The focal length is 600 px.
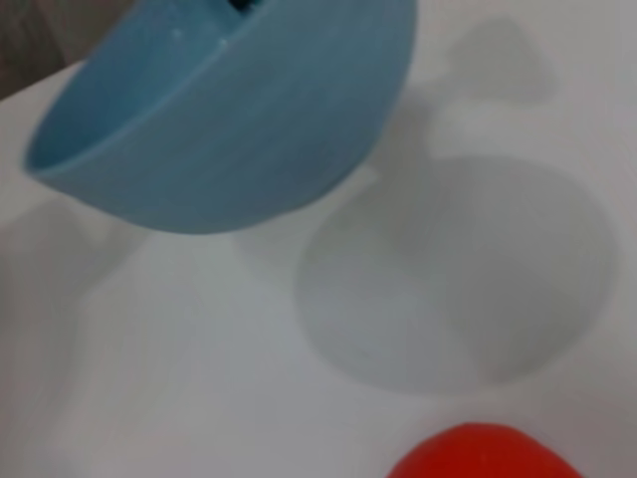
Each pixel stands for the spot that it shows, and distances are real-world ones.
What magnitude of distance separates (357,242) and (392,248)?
2.0cm

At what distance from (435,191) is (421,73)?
0.370ft

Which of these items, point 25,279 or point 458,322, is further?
point 25,279

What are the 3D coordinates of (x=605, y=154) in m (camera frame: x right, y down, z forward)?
(0.141, -0.043, 0.307)

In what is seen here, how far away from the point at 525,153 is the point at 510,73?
2.96 inches

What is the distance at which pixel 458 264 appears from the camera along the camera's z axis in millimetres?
288

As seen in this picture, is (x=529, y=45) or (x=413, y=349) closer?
(x=413, y=349)

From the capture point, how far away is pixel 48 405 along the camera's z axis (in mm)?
303

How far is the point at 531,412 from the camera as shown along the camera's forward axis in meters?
0.232

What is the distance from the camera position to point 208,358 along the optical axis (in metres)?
0.293

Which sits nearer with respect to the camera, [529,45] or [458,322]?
[458,322]

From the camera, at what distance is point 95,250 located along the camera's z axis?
0.373 m

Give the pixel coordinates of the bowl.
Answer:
[240,129]

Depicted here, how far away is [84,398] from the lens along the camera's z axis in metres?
0.300

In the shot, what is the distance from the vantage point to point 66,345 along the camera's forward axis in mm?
326

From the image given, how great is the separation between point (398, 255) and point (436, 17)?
22.2 cm

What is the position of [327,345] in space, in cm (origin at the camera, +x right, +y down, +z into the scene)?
(0.1, 4.8, 27.8)

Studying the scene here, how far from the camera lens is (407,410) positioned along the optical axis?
24.6cm
